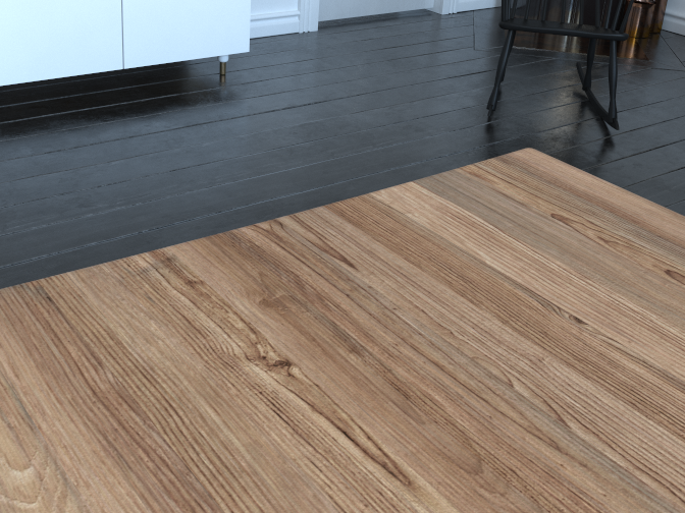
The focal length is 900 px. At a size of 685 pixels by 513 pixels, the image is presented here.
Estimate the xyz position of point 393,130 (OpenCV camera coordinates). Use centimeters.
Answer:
(20, -50, 350)

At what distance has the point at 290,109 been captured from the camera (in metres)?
3.64

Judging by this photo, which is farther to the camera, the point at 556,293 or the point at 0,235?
the point at 0,235

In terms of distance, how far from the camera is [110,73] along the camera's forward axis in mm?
3878

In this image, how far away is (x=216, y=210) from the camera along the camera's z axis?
279cm

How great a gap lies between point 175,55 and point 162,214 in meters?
1.19

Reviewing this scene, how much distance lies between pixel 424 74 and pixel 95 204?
6.41 feet

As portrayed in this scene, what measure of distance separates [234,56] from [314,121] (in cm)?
91

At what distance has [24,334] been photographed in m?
0.93

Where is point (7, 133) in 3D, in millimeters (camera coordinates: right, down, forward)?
(-1214, -444, 3206)

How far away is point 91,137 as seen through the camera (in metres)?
3.22

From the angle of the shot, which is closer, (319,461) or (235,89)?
(319,461)

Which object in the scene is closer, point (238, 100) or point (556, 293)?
point (556, 293)

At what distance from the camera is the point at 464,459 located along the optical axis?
0.82 metres

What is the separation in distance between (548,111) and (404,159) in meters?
0.92

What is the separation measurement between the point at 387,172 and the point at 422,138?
1.24 ft

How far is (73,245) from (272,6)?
240cm

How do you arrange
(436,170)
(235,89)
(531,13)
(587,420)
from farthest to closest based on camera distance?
(531,13) > (235,89) > (436,170) > (587,420)

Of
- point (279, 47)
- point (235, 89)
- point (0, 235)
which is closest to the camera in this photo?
point (0, 235)

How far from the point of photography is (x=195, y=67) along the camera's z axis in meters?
4.03

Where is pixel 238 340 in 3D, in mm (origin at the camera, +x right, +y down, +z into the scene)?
(-109, 87, 951)

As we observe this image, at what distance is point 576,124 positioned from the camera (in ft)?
12.2

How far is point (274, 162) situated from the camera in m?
3.15
